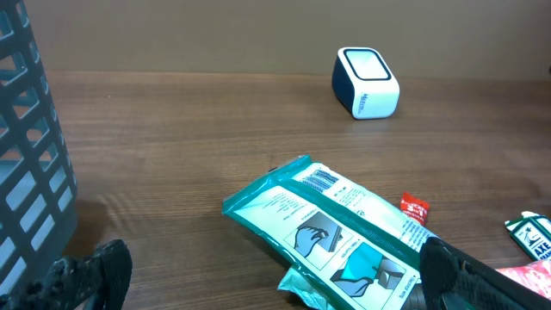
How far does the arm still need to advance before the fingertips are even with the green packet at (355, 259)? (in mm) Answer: 91 mm ahead.
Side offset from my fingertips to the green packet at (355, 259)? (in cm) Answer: Roughly 6.2 cm to the right.
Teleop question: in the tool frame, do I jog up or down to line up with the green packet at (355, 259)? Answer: You'd move down.
